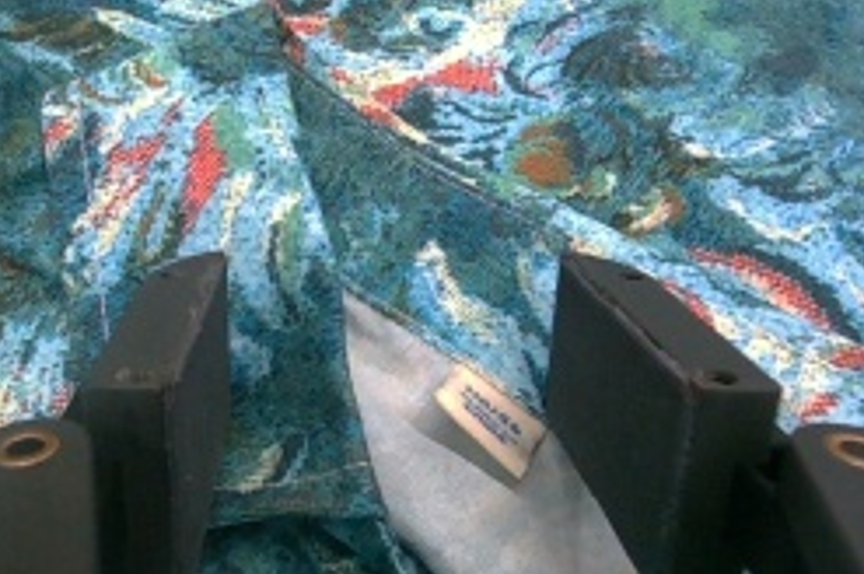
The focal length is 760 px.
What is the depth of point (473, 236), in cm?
12.1
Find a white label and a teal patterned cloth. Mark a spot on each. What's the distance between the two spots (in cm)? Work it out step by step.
White label: pixel (491, 418), depth ≈ 9.2 cm
Teal patterned cloth: pixel (393, 71), depth ≈ 14.9 cm
Difference in the image plane ≈ 5.7 cm
Depth difference = 14.9 - 9.2 = 5.7 cm
Total distance = √(difference in the image plane² + depth difference²) = √(5.7² + 5.7²) = 8.1 cm
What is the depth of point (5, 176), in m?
0.123
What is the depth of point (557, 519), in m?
0.086
